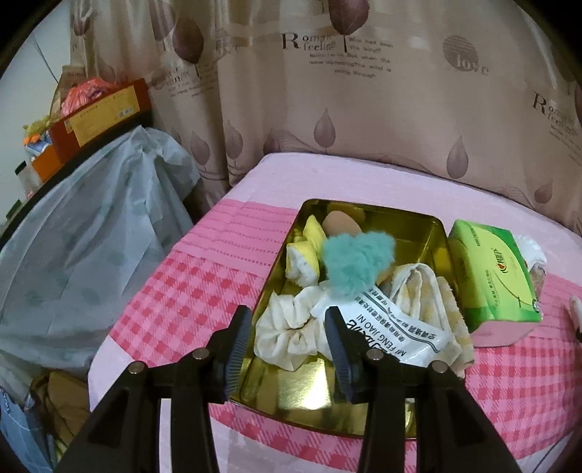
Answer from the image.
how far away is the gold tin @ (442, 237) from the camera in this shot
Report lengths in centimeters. 21.1
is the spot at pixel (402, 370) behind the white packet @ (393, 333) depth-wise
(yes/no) No
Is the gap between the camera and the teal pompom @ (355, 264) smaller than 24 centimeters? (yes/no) Yes
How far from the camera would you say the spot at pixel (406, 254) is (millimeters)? 255
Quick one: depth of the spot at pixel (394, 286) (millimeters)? 178
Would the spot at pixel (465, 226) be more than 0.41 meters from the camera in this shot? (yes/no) No
